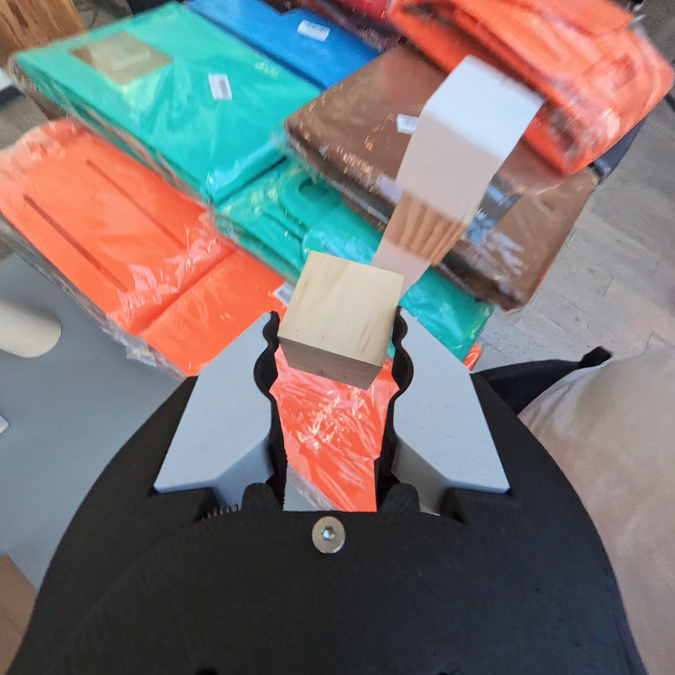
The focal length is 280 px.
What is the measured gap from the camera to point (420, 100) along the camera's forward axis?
0.370m

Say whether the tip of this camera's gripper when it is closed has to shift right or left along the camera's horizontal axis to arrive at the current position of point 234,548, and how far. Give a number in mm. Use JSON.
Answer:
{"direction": "left", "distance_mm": 17}

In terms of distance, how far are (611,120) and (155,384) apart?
2.441 ft

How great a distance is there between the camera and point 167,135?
13.91 inches

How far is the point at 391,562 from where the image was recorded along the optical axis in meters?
0.047

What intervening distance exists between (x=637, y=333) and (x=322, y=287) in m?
2.075

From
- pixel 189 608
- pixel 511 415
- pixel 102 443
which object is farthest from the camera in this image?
pixel 102 443

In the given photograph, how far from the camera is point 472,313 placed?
34.9 cm

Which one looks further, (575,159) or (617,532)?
(575,159)

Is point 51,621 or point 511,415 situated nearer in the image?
point 51,621

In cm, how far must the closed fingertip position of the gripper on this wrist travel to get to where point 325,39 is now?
56.8

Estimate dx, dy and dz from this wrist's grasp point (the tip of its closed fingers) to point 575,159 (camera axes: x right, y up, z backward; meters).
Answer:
(0.295, 0.206, -0.197)

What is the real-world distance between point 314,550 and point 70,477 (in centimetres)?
59.3

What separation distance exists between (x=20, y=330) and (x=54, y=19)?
73.6cm

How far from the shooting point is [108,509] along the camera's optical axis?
5.8 centimetres

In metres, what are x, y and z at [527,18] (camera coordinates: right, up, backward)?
(0.237, 0.398, -0.353)

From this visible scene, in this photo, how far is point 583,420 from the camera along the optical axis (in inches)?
11.66

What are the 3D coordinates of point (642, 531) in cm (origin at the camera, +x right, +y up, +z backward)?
(22.8, -14.5, -21.2)

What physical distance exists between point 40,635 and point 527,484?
0.089 metres

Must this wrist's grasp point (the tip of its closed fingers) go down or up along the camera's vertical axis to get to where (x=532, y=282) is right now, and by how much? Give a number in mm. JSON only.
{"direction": "up", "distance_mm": 46}

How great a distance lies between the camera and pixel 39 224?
35.0cm

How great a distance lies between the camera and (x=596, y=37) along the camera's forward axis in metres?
0.360

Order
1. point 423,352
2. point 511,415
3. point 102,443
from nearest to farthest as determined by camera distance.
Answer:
point 511,415 → point 423,352 → point 102,443

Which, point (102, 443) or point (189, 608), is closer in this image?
point (189, 608)

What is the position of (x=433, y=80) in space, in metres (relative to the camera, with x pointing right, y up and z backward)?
(0.133, 0.355, -0.391)

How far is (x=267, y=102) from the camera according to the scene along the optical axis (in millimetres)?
405

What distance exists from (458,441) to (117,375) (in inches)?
23.09
